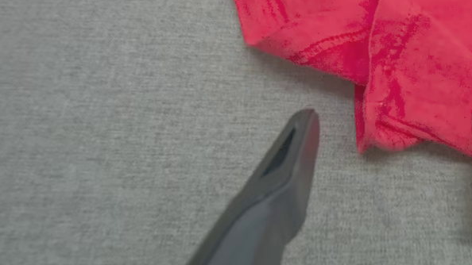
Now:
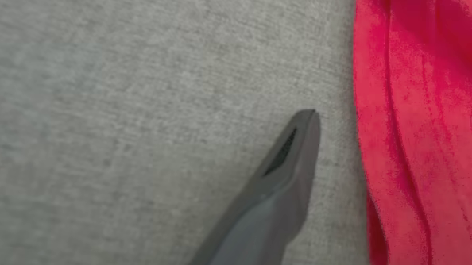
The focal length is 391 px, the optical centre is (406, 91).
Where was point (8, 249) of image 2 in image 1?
[200, 74]
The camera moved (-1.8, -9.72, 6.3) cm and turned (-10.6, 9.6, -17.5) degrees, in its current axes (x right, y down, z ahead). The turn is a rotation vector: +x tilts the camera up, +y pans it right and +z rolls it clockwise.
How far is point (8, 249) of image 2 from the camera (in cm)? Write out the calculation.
Match in image 1: (200, 74)
Lens distortion: too large to triangulate
Estimated depth ≈ 7.7 cm
